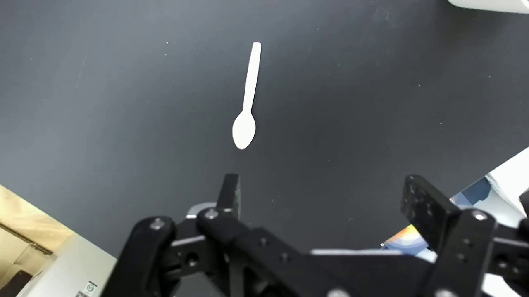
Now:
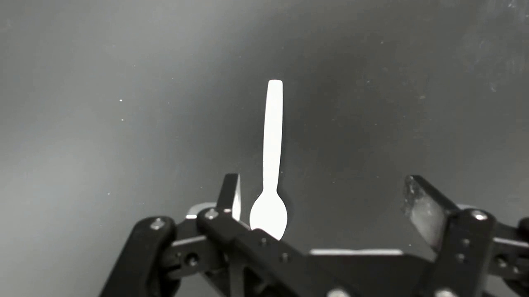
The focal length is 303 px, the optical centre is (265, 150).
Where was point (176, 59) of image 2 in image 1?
[202, 22]
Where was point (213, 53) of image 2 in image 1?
[224, 22]
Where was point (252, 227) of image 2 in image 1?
[233, 135]
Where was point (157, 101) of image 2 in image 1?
[187, 46]
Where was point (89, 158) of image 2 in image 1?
[140, 76]
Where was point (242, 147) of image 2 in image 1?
[233, 81]
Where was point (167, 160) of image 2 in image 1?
[187, 84]
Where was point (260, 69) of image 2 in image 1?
[249, 35]
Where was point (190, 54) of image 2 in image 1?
[210, 21]
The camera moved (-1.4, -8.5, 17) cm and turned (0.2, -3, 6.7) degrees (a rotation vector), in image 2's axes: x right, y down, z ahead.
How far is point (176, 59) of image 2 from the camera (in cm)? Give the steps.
Same point in image 1: (202, 22)
Lens distortion: small
Corrected for the turn = (202, 22) rotated by (-0.2, 3, -6.7) degrees = (204, 32)
Parallax in x = 204 − 176 = 28 px
Pixels from centre = 204 − 265 = -61 px
Depth = (focal length × move right − pixels from centre × move ahead) / parallax = (303 × (-1.4) − (-61) × 17) / 28 = (-424.2 − (-1037)) / 28 = 612.8 / 28 = 21.9 cm
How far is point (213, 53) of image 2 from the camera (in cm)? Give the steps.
Same point in image 1: (224, 22)
Lens distortion: small
Corrected for the turn = (224, 22) rotated by (-0.2, 3, -6.7) degrees = (226, 29)
Parallax in y = 29 − 53 = -24 px
Pixels from centre = 29 − 150 = -121 px
Depth = (focal length × move down − pixels from centre × move ahead) / parallax = (303 × (-8.5) − (-121) × 17) / (-24) = (-2575.5 − (-2057)) / (-24) = -518.5 / (-24) = 21.6 cm
